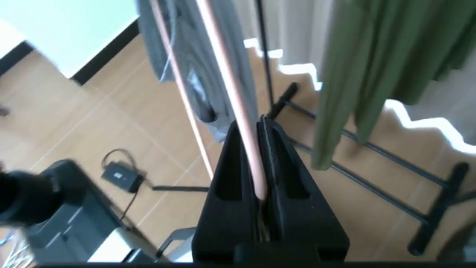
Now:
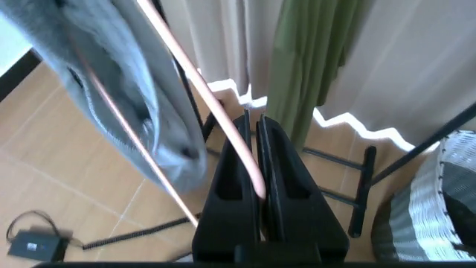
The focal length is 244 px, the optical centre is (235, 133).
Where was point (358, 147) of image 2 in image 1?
[446, 159]
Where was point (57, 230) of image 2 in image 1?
[136, 169]
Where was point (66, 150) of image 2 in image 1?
[153, 105]
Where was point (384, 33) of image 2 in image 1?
out of view
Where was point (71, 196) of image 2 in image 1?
[150, 144]
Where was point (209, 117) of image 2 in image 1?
[282, 96]
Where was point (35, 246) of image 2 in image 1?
[119, 176]
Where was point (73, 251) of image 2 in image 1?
[145, 188]
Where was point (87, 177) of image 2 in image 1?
[165, 131]
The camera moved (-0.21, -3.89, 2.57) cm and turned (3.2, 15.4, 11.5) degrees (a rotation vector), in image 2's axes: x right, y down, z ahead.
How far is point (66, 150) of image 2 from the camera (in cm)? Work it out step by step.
Same point in image 1: (153, 105)
Lens distortion: small
With the camera's turn undone = (153, 105) rotated by (-3.2, -15.4, -11.5) degrees = (68, 142)
Disparity in y = 142 - 150 = -8 px, too small to triangulate
Estimated depth: about 121.8 cm
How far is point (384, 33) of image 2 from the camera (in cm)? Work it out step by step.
Same point in image 1: out of view, so can't triangulate
Estimated depth: about 67.8 cm
